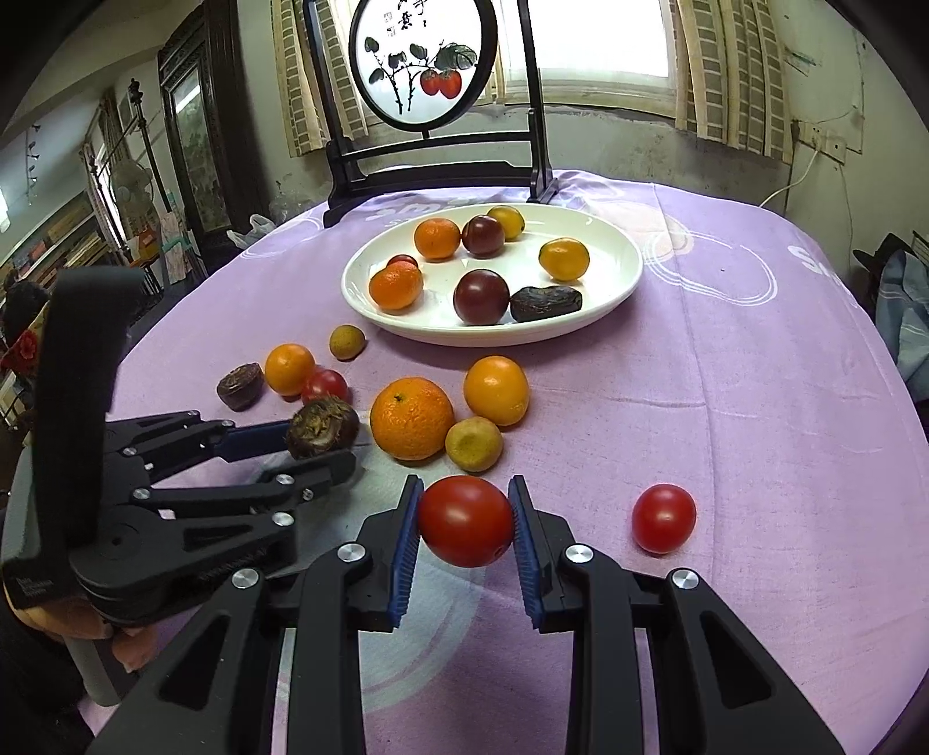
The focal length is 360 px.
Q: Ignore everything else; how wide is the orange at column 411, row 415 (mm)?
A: ~40 millimetres
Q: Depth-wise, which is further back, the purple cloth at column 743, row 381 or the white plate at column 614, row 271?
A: the white plate
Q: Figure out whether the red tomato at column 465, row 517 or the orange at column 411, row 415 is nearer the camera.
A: the red tomato
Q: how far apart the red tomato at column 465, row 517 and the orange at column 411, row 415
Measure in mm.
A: ~81 millimetres
